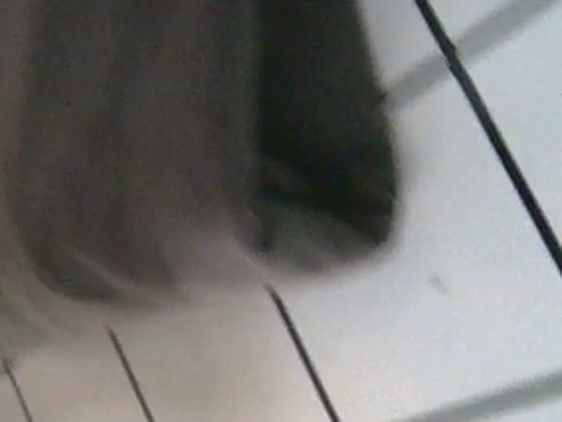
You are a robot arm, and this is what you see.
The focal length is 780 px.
Can you tell how far point (329, 40) is from the camera?
a: 10 inches b: 23 inches c: 7 inches d: 15 inches
a
Give the 3D distance separating point (469, 88) and point (54, 302).
a: 13 inches b: 6 inches
b
Based on this photo, what's the distance between point (50, 197) and point (84, 391)?
a: 26 inches b: 54 inches c: 13 inches d: 6 inches
d
Quick sanity check: point (84, 391) more than 28 inches out from the camera?
a: No b: Yes
a
Checking: how far is point (171, 282) from point (329, 40)?
a: 14 inches b: 7 inches c: 4 inches d: 28 inches
c
Say which is nearer to the lens: point (469, 88) or point (54, 302).
a: point (54, 302) b: point (469, 88)
b
